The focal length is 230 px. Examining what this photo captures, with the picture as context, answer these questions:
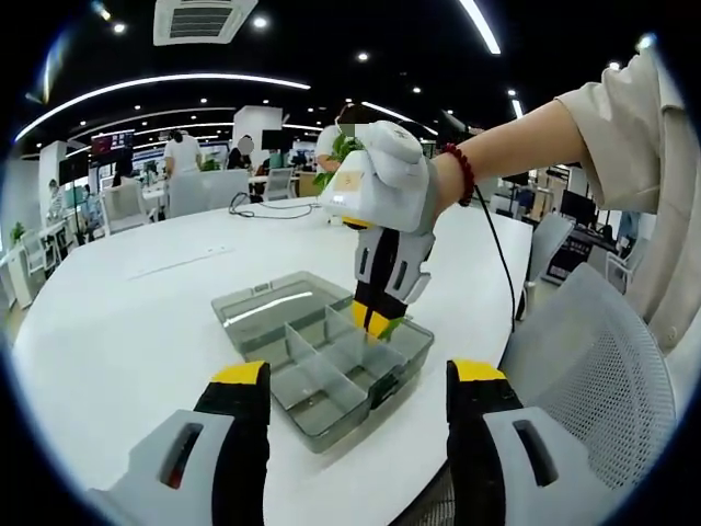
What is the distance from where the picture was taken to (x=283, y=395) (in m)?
0.188

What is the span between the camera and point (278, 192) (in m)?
2.918

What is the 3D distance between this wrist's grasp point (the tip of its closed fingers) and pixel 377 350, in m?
0.095

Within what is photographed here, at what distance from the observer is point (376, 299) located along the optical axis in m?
0.221

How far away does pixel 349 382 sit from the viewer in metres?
0.156

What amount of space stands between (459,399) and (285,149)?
4.220m

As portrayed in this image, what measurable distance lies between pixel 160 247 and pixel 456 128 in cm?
237.5

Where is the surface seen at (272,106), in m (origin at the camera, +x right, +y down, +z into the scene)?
(-2.098, -3.880, 4.535)

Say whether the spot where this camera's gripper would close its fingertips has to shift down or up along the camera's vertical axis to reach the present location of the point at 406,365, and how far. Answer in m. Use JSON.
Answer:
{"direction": "down", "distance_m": 0.032}

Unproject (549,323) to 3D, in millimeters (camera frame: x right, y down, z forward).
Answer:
(249, 79, 212)

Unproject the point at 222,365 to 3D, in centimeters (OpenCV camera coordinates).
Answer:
(-14.8, 11.4, 20.7)

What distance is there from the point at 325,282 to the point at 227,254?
0.978 feet

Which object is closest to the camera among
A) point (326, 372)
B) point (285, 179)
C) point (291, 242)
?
point (326, 372)

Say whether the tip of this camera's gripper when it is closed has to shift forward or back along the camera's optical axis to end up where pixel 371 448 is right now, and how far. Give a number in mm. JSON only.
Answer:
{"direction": "forward", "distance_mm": 29}

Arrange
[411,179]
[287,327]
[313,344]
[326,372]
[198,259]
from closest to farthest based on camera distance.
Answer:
[411,179] → [326,372] → [287,327] → [313,344] → [198,259]

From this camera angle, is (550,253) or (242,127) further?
(242,127)

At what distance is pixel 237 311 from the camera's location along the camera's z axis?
25.7cm

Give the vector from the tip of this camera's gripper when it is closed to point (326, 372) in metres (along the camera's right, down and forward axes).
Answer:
(-0.028, 0.034, 0.063)

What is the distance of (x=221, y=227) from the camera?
26.76 inches

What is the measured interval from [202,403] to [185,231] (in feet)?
2.594

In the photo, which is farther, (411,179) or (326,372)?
(326,372)

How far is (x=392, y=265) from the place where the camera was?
0.723 feet

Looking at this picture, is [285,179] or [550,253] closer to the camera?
[550,253]

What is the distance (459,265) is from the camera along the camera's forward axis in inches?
20.48

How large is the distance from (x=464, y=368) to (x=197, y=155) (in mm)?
2522

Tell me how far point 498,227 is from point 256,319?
1.217 metres

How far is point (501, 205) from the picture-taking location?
174.18 inches
